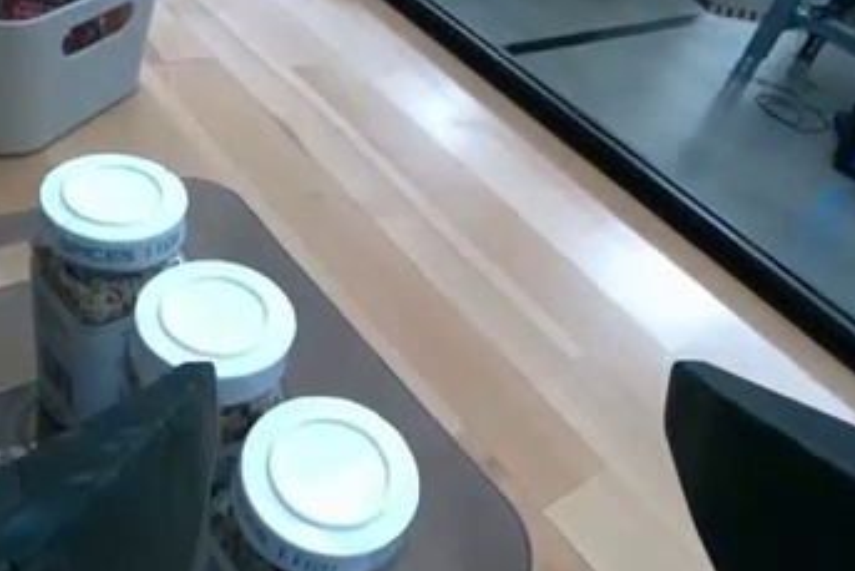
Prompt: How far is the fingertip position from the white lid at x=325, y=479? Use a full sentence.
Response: From the fingertips, the distance to the white lid at x=325, y=479 comes to 3.8 inches.

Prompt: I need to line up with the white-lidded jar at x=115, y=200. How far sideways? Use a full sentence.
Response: With respect to the gripper tips, the lateral displacement of the white-lidded jar at x=115, y=200 is 3.6 inches left.

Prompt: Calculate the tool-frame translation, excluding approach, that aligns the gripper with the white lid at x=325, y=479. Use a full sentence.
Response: The in-plane displacement from the gripper axis to the white lid at x=325, y=479 amounts to 0.9 inches left and 2.4 inches down.

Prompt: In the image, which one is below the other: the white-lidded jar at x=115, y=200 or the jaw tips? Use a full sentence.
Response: In the image, the jaw tips are below the white-lidded jar at x=115, y=200.

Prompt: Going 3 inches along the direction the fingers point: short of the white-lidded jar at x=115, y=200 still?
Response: yes

